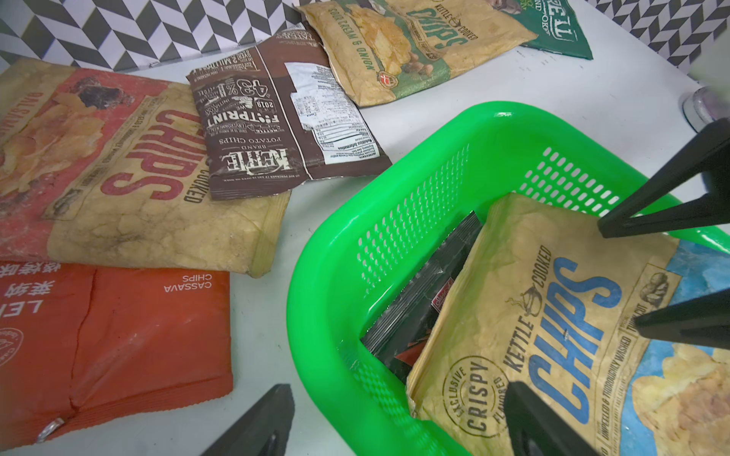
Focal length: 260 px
Laterally, the black bag at (427,299) lies away from the gripper tips by 0.038 m right.
Laterally, the orange bag at (118,336) lies away from the gripper tips by 0.179 m left.
The axial distance from the jaws to the orange bag at (118,336) is 0.064 m.
